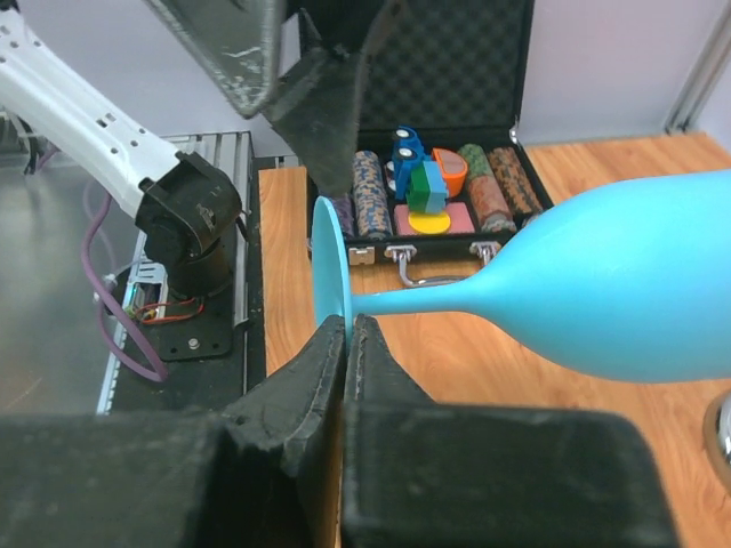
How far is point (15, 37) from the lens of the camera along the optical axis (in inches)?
15.75

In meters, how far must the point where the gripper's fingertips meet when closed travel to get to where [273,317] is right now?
0.38

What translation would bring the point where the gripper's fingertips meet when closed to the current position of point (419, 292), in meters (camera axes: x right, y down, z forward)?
(0.025, -0.011, 0.021)

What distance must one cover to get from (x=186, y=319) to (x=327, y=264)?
385 millimetres

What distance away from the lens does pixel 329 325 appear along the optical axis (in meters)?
0.14

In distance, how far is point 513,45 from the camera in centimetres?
64.3

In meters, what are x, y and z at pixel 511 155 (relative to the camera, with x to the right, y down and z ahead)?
(0.195, -0.158, 0.655)

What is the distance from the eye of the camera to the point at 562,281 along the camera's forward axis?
0.527 feet

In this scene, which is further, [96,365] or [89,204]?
[89,204]

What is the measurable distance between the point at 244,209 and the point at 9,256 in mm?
276

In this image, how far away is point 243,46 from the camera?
0.522 ft

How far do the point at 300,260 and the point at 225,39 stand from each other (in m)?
0.42

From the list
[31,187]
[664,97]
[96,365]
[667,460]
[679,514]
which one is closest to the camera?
[679,514]

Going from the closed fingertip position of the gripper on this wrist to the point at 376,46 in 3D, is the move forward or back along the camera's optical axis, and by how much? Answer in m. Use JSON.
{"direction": "forward", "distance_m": 0.117}

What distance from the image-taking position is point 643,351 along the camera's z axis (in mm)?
160

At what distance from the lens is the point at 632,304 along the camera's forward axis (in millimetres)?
154

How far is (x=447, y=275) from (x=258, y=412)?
0.49m

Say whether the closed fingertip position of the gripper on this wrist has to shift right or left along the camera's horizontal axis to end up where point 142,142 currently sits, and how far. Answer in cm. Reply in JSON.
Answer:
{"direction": "left", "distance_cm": 19.0}

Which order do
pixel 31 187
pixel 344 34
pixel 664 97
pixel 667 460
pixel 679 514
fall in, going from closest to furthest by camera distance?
pixel 344 34, pixel 679 514, pixel 667 460, pixel 31 187, pixel 664 97

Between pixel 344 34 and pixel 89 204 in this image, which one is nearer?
pixel 344 34

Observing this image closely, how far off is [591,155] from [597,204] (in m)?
0.64

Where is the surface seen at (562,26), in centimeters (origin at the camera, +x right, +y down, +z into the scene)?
(28.2, -35.3, 69.4)

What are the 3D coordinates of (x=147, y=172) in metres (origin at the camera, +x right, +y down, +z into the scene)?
(-0.187, -0.087, 0.419)

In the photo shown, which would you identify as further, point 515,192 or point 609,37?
point 609,37

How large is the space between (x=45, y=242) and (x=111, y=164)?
0.802ft

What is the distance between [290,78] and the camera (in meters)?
0.26

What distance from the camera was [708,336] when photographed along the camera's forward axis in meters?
0.16
